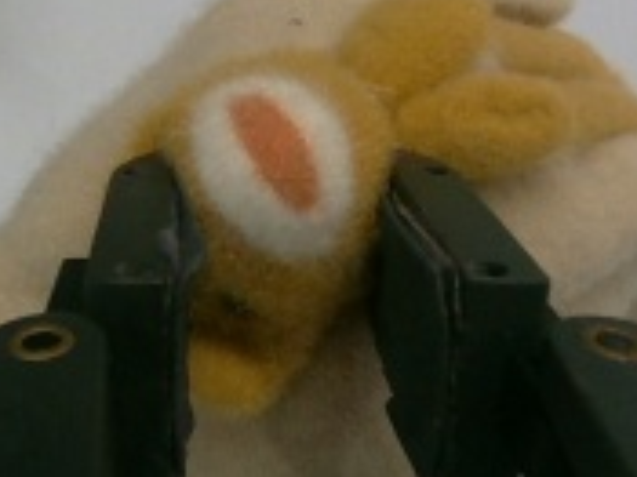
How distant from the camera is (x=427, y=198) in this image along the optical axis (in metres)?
0.091

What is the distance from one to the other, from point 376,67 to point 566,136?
0.028m

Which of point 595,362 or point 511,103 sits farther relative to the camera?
point 511,103

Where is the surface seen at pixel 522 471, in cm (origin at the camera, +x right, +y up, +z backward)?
(1.9, -2.2, -8.0)

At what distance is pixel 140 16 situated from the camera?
9.60 inches

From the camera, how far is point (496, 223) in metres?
0.086

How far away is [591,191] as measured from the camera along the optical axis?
0.409ft

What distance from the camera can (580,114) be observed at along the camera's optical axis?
0.130 meters

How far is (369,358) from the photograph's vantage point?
10.3 centimetres

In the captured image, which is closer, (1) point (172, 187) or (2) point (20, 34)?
(1) point (172, 187)

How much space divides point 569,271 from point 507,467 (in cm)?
4.4

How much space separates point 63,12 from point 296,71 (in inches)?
6.86

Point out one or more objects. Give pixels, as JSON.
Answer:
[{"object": "tan glove", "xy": [78, 231]}]

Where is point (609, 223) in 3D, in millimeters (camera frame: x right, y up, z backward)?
(42, 3, -123)

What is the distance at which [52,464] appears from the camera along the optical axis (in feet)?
0.179

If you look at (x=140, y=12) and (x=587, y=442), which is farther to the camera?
(x=140, y=12)

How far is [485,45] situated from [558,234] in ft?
0.101

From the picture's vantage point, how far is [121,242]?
3.13 inches
